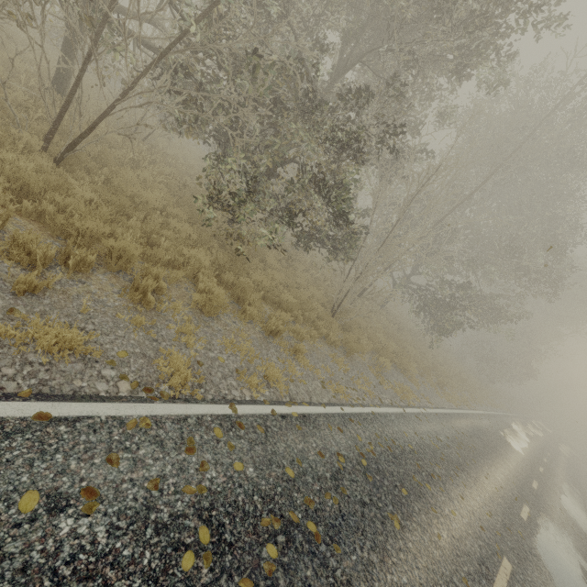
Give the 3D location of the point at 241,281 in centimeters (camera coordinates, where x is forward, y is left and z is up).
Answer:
(771, 136, 33)

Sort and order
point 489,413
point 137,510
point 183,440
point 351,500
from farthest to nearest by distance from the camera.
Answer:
1. point 489,413
2. point 351,500
3. point 183,440
4. point 137,510

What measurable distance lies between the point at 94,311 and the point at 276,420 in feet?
10.6

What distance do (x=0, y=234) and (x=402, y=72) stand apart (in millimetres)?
13071

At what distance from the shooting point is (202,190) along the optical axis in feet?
40.1

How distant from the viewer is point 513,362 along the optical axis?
2927 cm

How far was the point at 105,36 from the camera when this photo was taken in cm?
661

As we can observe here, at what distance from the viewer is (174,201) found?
9.07 meters

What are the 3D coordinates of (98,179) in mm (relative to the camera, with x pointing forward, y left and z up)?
(7461, 4955, 2903)

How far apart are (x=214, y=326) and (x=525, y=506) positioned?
1150 centimetres

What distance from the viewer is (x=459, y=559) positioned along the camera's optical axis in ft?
16.4

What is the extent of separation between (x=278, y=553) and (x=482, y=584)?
172 inches

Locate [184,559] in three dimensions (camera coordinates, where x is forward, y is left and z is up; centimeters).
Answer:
(250, 93, -227)

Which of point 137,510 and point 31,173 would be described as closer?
point 137,510

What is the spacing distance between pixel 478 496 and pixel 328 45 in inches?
495

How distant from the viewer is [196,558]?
8.47 feet

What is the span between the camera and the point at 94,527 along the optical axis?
2.30 metres

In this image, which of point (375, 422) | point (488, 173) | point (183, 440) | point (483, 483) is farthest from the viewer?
point (488, 173)

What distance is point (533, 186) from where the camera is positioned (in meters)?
17.9

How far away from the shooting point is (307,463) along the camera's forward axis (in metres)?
4.44

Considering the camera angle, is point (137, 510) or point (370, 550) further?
point (370, 550)

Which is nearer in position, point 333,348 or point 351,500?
point 351,500
